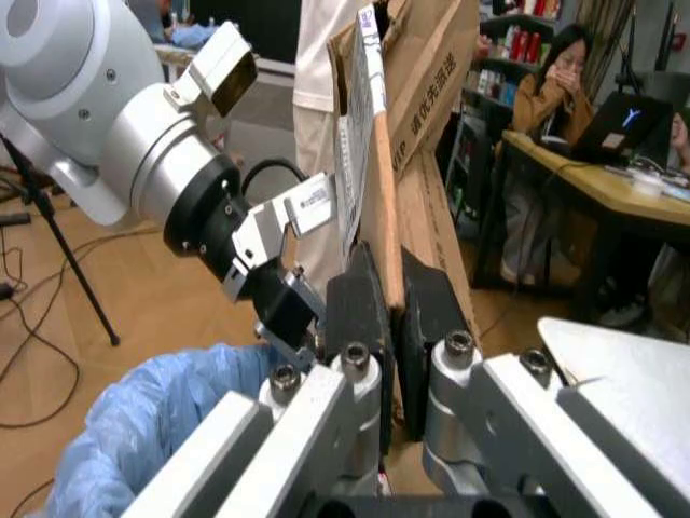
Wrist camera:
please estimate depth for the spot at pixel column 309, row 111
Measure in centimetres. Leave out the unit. 87.7
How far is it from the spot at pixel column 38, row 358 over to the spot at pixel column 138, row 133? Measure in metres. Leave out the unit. 1.464
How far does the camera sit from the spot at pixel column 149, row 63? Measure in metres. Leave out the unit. 0.285
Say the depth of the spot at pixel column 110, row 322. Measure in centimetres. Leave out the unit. 149.3
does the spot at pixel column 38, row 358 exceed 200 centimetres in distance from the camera no
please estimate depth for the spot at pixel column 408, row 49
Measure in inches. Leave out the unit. 7.5
